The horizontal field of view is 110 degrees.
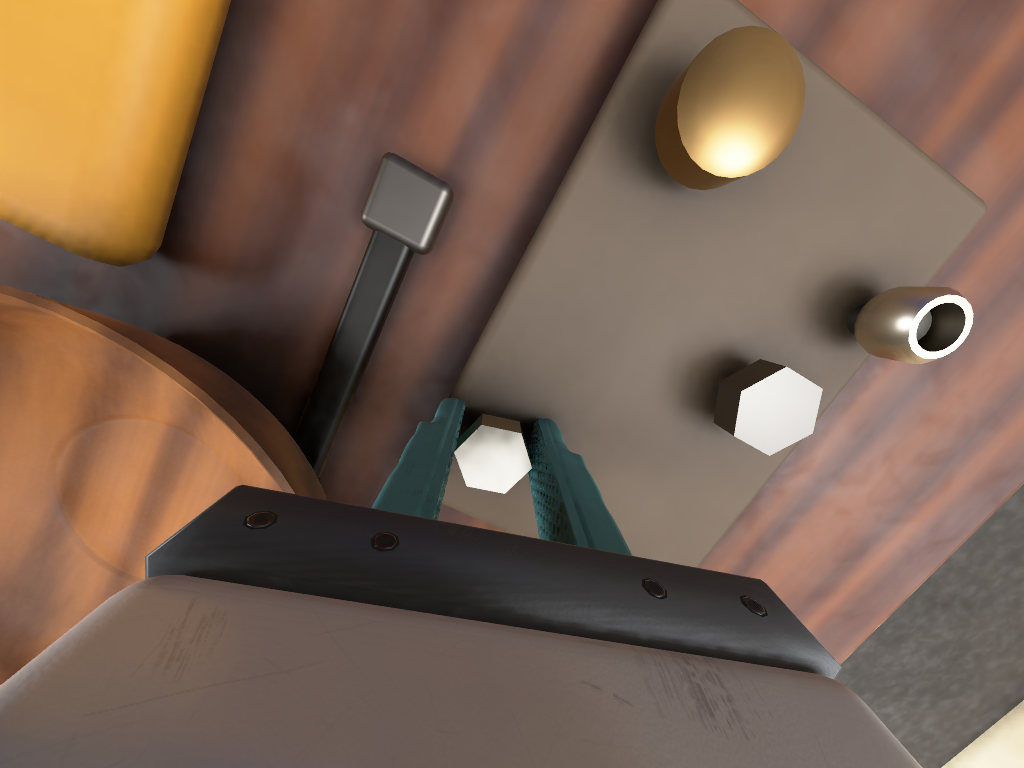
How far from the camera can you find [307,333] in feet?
0.630

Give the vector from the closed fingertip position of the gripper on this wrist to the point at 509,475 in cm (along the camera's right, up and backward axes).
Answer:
(0.7, -1.8, 1.9)

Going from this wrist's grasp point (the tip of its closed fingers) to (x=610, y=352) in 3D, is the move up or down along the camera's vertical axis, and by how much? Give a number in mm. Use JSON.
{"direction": "up", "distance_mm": 39}

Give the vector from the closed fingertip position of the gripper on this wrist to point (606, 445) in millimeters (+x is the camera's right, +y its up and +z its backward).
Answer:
(58, -9, -5)

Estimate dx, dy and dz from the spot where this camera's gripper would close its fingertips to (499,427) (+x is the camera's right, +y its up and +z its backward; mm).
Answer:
(3, 4, 24)

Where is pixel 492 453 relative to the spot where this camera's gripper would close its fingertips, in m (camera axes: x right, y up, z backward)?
(-0.001, -0.008, 0.022)

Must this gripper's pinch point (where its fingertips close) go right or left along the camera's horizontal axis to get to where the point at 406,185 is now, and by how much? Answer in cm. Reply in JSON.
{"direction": "left", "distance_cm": 3.9}

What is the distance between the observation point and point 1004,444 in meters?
0.227

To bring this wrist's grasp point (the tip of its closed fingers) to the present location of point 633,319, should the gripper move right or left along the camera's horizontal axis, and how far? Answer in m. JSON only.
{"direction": "right", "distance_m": 0.066}

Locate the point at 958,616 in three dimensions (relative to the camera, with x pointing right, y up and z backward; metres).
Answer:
(1.611, -0.839, -1.296)

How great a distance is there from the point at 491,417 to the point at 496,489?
0.109 ft

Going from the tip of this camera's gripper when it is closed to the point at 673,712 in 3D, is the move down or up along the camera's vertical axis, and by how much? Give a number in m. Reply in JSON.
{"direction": "down", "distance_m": 0.018}

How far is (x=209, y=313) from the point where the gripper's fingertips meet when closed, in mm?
161

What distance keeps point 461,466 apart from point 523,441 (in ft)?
0.100

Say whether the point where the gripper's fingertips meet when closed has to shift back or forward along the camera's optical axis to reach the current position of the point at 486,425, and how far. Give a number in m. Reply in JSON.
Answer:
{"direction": "back", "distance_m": 0.026}

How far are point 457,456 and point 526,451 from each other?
31 millimetres

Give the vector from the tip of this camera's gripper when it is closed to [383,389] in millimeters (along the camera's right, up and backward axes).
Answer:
(-64, 21, -18)

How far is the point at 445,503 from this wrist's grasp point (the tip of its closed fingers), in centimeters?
5.1

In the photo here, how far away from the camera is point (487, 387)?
7.01 inches

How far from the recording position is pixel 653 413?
0.185m
